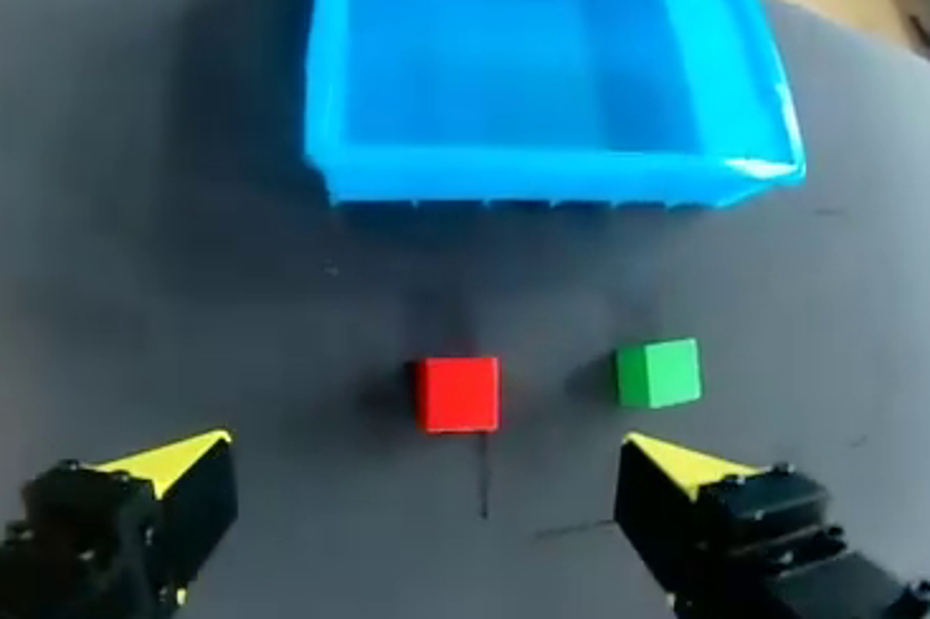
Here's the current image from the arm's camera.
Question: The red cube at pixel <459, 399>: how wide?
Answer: Just about 3.2 cm.

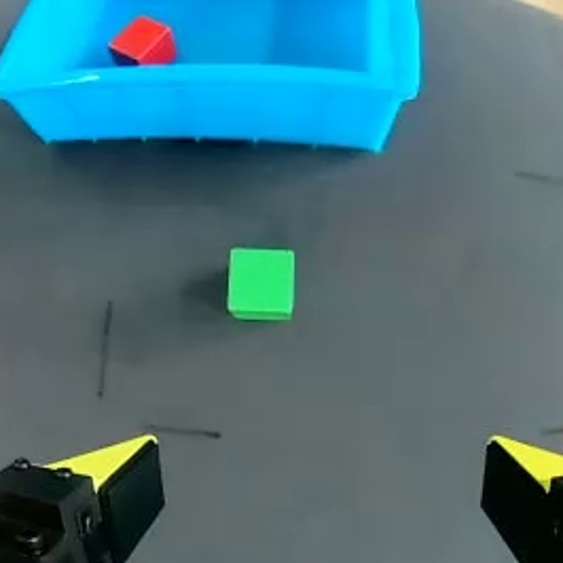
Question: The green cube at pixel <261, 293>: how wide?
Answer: Just about 3.0 cm.

